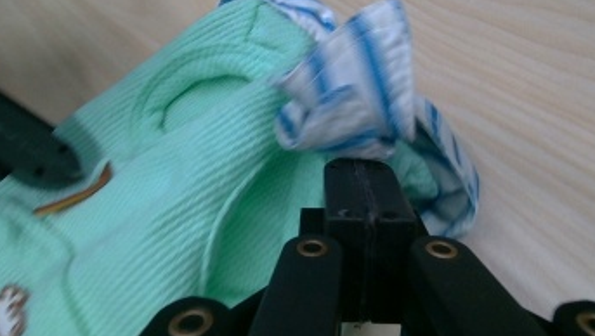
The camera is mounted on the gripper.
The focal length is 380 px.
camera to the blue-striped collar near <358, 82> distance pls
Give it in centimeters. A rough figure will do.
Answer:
9 centimeters
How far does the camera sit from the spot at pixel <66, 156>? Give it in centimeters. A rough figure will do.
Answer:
15 centimeters
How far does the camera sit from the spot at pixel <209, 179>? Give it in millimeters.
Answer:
106 millimeters
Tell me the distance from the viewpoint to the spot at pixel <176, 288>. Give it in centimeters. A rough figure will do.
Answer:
10 centimeters
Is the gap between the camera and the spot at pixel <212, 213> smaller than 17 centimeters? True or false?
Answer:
true
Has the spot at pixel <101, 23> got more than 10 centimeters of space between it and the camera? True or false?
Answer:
true
